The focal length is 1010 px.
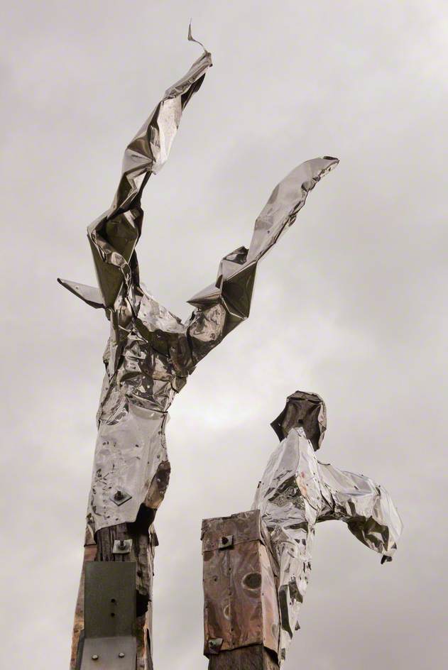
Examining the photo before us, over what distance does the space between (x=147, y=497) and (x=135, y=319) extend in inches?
50.2

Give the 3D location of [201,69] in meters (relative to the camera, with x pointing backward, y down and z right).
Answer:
(-7.12, -1.87, -0.15)

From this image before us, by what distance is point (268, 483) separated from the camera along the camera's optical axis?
7754 mm

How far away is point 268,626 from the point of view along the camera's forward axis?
5988 millimetres

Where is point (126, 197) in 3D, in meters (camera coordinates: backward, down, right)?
(-6.43, -0.87, -0.62)

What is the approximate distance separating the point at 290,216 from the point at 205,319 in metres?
0.93

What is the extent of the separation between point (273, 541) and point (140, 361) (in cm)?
159

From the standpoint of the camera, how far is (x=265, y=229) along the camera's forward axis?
275 inches

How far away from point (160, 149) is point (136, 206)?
44cm

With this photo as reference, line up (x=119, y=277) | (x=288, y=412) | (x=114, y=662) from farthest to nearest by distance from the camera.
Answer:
(x=288, y=412)
(x=119, y=277)
(x=114, y=662)

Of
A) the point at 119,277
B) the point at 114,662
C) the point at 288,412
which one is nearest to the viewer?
the point at 114,662

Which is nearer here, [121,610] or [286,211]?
[121,610]

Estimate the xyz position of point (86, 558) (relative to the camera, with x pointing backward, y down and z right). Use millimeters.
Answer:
(-6109, 1349, -829)

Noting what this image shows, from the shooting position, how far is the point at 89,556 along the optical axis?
20.1 ft

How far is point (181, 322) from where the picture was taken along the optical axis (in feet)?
23.4

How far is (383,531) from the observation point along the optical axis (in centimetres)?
852

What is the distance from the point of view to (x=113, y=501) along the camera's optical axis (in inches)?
246

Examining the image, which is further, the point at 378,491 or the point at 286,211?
the point at 378,491

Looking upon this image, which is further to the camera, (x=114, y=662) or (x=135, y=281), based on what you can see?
(x=135, y=281)

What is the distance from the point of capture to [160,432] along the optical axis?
663 centimetres

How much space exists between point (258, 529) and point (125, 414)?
117cm

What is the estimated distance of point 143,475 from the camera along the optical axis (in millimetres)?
6363

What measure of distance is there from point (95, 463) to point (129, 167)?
1888 millimetres
